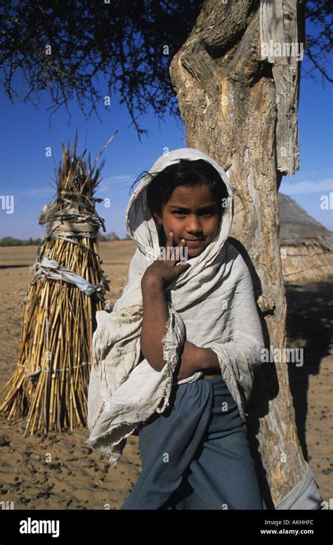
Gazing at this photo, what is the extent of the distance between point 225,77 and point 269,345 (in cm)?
154

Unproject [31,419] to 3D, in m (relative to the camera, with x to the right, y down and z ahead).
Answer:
(-1.18, 1.29, 3.70)

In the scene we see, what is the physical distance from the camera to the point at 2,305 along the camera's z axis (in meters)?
8.40

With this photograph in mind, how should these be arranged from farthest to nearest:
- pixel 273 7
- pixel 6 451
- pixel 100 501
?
pixel 6 451, pixel 100 501, pixel 273 7

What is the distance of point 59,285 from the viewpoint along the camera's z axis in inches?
146

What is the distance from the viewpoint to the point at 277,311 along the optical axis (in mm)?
2410

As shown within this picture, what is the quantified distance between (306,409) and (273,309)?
216 centimetres

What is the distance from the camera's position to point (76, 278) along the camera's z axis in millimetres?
3707

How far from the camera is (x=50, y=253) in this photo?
376cm

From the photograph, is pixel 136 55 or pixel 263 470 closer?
pixel 263 470

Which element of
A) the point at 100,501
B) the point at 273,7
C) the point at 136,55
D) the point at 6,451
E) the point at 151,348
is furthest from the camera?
the point at 136,55

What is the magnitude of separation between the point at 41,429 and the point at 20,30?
449 cm

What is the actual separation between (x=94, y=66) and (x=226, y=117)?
385cm

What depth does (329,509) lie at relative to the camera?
92.8 inches

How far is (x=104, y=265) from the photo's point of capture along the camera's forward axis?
1773 cm

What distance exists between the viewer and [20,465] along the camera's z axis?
319 cm

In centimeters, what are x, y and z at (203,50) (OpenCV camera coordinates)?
(21, -126, 240)

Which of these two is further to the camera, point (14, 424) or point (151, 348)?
point (14, 424)

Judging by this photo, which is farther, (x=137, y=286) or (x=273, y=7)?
(x=273, y=7)

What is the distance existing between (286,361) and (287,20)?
1.89 metres

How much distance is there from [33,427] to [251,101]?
309cm

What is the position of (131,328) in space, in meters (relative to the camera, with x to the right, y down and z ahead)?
(-0.14, 0.23, 1.75)

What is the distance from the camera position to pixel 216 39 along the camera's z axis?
235cm
